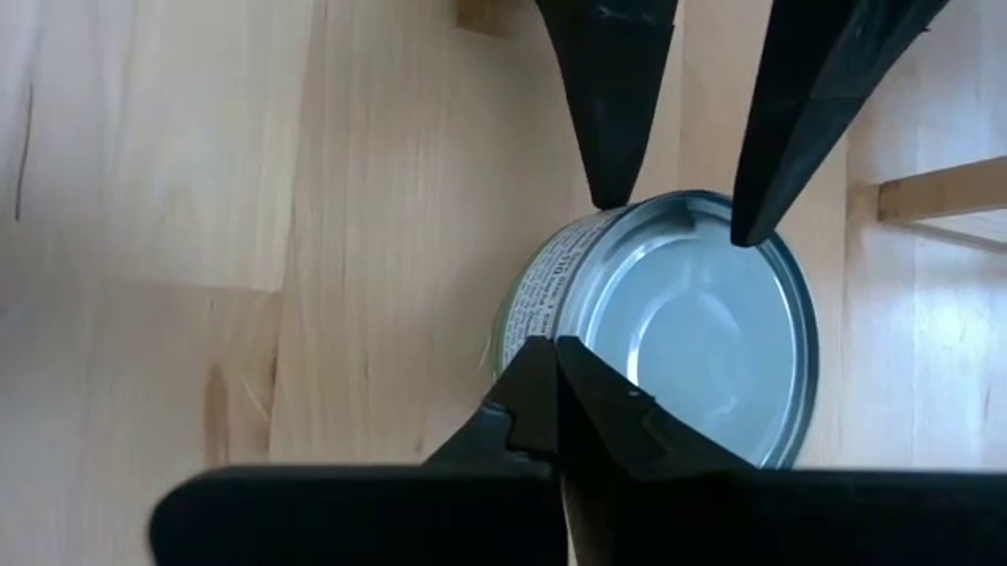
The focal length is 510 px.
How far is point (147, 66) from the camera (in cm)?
14.8
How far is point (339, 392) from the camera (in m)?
0.161
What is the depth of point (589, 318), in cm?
12.2
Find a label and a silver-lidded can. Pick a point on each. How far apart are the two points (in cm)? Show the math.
Label: at (532, 316), depth ~ 12.6 cm
Silver-lidded can: at (686, 305), depth ~ 13.5 cm
Difference in the image plane ~ 4.1 cm
Depth difference = 13.5 - 12.6 = 0.9 cm
Total distance = sqrt(difference in the image plane**2 + depth difference**2) = sqrt(4.1**2 + 0.9**2) = 4.2 cm
